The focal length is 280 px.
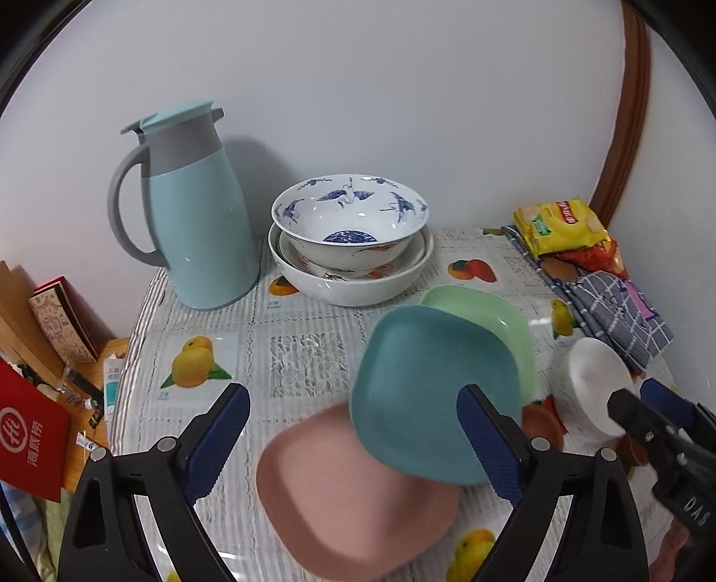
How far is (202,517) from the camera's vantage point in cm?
16.1

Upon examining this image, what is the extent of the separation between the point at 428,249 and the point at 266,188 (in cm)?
24.7

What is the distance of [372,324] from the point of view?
1.005 ft

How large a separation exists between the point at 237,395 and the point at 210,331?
0.759ft

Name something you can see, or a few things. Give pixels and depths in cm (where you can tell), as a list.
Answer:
- blue-patterned bowl (349,215): 37.4 cm
- pale blue thermos jug (193,223): 23.5 cm
- wide white bowl (353,286): 25.7 cm
- red bag (27,439)

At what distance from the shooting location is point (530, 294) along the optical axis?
0.352 m

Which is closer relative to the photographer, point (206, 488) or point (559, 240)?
point (206, 488)

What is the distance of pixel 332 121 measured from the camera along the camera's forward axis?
30.9 centimetres

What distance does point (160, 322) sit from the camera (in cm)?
29.6

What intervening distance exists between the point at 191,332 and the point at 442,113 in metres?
0.460

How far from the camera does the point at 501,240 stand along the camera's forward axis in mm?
450

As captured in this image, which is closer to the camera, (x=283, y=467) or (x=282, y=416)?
(x=283, y=467)

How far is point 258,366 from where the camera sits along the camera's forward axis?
266 mm

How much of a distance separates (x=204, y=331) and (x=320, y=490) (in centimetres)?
21.8

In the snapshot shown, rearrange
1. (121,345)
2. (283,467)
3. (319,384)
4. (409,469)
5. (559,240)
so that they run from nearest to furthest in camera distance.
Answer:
(409,469) < (283,467) < (319,384) < (559,240) < (121,345)

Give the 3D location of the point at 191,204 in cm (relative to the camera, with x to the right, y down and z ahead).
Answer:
(-15.9, -10.5, 22.3)

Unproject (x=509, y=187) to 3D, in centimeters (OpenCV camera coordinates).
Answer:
(30.2, -24.1, 43.2)

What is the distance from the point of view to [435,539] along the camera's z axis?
0.145 metres
